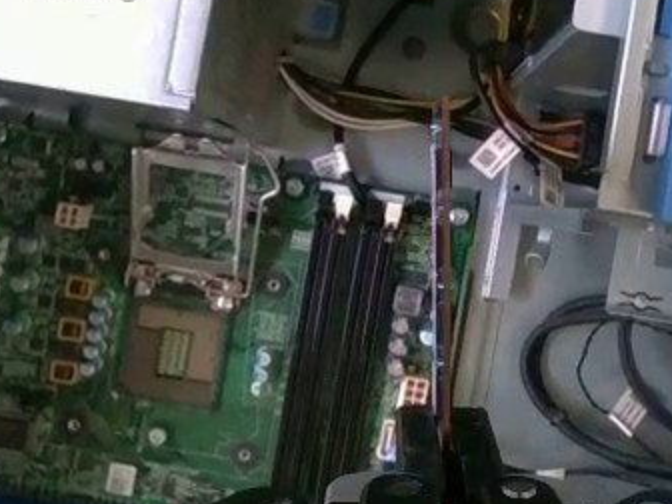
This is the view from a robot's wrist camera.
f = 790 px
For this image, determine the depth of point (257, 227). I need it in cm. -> Around 33.0 centimetres
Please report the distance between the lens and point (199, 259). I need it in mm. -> Around 345 millimetres
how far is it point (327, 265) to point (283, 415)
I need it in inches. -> Around 2.6 inches
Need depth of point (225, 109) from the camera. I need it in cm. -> Around 24.0 centimetres
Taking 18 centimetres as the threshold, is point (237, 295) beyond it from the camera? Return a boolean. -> True
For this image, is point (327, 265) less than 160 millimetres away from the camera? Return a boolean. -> False
